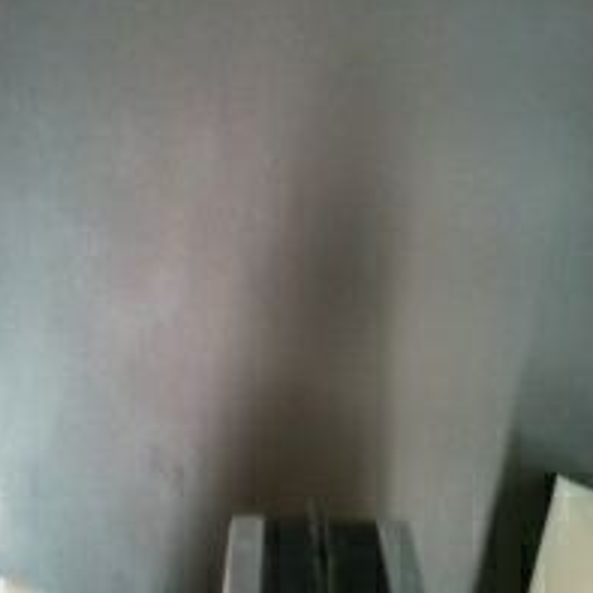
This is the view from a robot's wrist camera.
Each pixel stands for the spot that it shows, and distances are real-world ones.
point (118, 395) → point (362, 477) length = 3.1 inches.
Euclidean distance point (401, 440) to point (293, 504) = 1.5 inches.
point (118, 395) camera depth = 5.9 inches.
